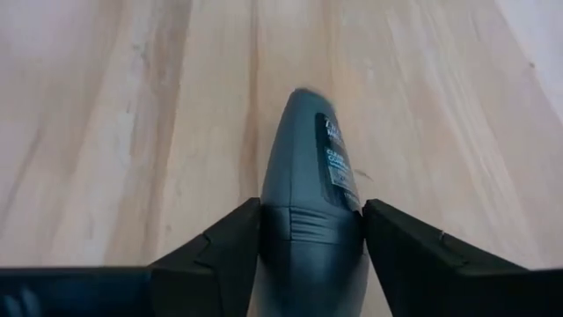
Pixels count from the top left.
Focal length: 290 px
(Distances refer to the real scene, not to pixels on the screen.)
A straight line from the spot at 40,117 to the spot at 529,243 would be 0.24 m long.
The estimated depth of the spot at 529,243 from the camera is 0.13 m.
The spot at 303,182 and the spot at 4,157 differ in depth, and the closer of them is the spot at 303,182.
The depth of the spot at 168,12 is 0.17 m.
The nearer to the camera, of the spot at 469,30 and the spot at 72,141, is the spot at 72,141.
